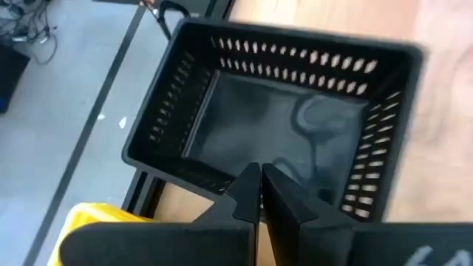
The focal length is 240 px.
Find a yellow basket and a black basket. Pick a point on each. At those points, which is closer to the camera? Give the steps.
Yellow basket: pixel (87, 213), depth ≈ 14.4 cm
Black basket: pixel (290, 98), depth ≈ 19.2 cm
Compare the depths: 14.4 < 19.2
Closer to the camera: yellow basket
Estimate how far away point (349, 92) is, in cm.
17.2
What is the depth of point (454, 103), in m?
0.16
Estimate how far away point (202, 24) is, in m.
0.16
